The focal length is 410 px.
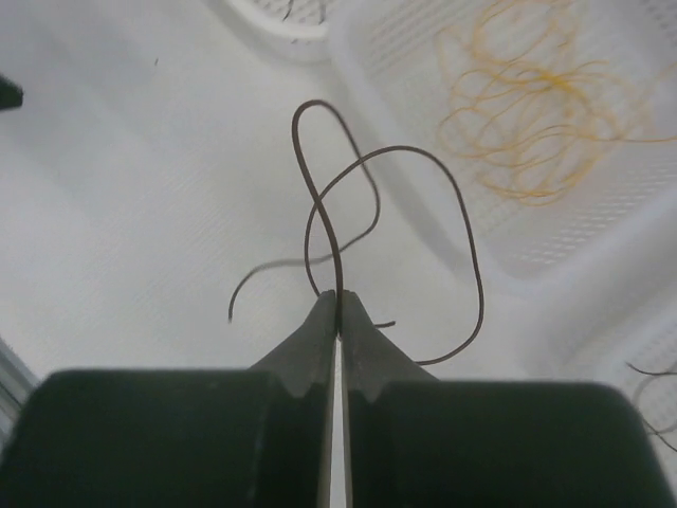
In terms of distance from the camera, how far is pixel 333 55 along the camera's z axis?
11.86 inches

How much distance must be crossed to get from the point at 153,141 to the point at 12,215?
141 millimetres

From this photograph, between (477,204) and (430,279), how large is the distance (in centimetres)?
8.7

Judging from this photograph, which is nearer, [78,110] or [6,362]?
[6,362]

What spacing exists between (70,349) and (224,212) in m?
0.18

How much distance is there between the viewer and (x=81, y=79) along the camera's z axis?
1.259 ft

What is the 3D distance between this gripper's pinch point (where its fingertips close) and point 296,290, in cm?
23.7

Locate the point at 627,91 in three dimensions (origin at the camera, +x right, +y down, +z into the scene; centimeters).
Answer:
(29.6, -17.2, 42.0)

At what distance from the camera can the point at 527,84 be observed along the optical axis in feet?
1.35

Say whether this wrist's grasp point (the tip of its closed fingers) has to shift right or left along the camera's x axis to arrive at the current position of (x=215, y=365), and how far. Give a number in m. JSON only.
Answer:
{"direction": "left", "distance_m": 0.111}

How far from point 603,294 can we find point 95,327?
1.580 ft

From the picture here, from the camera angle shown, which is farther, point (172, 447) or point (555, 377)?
point (555, 377)

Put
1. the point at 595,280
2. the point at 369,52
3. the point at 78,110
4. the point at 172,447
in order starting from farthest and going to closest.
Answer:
1. the point at 595,280
2. the point at 78,110
3. the point at 369,52
4. the point at 172,447

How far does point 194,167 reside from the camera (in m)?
0.39

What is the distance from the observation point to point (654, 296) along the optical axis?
408 millimetres

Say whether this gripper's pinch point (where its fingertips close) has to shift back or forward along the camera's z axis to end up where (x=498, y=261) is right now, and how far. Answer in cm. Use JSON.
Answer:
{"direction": "forward", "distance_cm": 14.7}

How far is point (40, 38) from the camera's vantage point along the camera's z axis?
384mm

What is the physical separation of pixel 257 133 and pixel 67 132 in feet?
0.57

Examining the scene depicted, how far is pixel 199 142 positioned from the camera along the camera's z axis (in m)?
0.39

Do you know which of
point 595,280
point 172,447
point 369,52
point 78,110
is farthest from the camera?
point 595,280

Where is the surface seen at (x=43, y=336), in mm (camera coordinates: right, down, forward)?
(-262, 68, 362)

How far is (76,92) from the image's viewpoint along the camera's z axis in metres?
0.38

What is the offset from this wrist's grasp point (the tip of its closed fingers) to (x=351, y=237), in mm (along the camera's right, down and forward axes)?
(13, -38, 242)

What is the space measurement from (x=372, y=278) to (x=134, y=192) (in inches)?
9.24

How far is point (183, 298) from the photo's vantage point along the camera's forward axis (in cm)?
37.4

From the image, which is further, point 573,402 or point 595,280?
point 595,280

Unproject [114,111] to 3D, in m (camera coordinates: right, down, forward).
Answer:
(-0.211, -0.138, 0.384)
